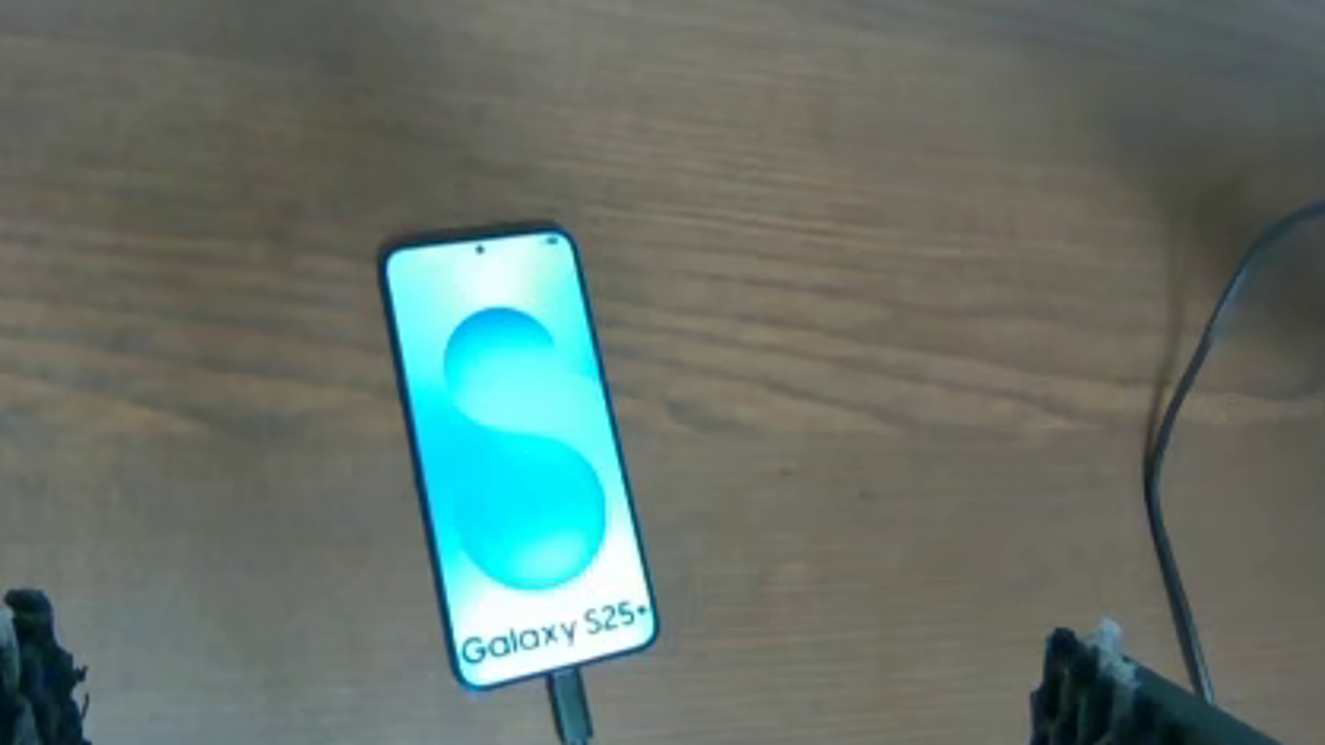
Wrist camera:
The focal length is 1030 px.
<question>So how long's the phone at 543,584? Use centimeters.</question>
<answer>16.3</answer>
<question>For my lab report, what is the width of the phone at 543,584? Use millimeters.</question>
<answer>75</answer>
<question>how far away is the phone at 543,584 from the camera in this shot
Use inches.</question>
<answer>14.1</answer>
